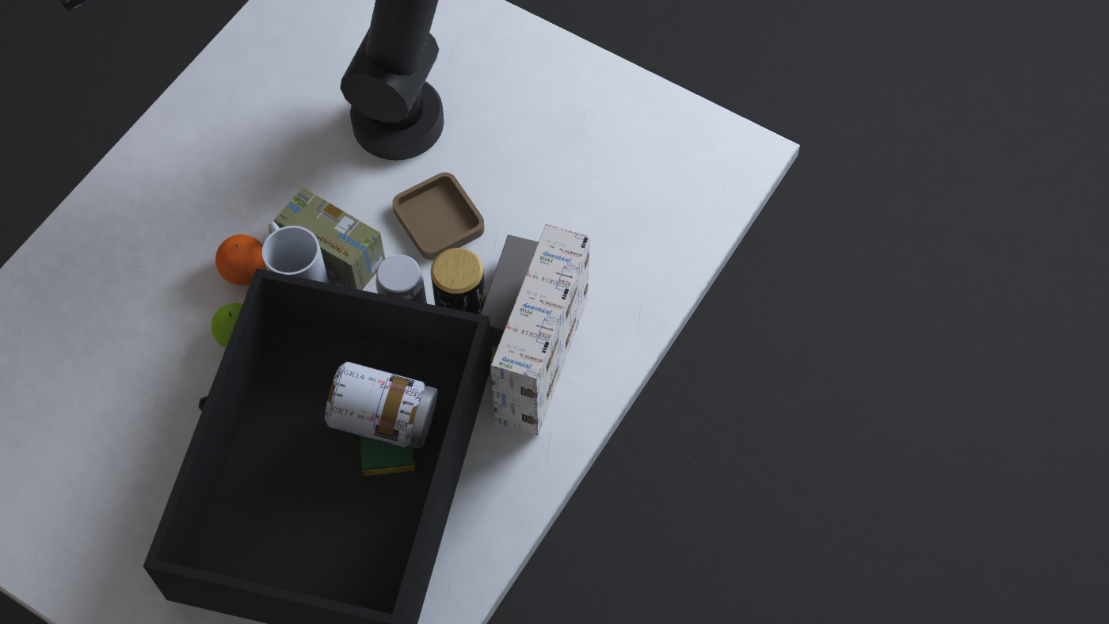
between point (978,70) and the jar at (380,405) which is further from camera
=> point (978,70)
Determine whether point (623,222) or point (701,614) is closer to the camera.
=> point (623,222)
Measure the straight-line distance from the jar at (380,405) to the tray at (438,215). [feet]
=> 1.2
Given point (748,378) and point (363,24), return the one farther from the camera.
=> point (748,378)
